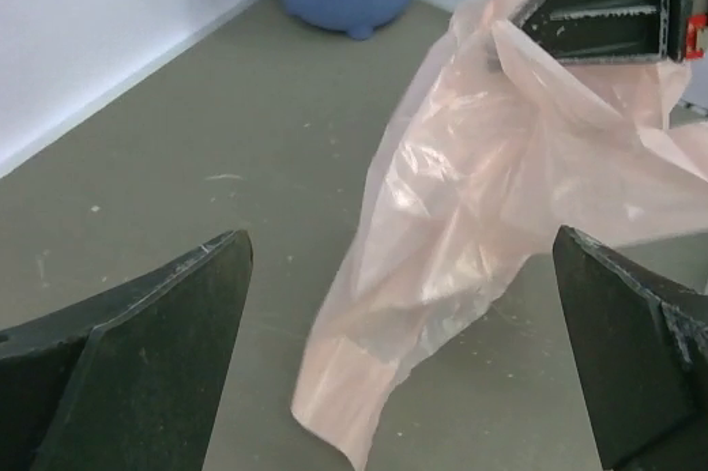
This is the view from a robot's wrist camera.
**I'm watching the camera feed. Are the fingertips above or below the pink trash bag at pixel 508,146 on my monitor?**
below

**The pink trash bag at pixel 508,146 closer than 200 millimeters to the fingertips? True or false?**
true

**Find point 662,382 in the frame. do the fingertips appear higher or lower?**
higher

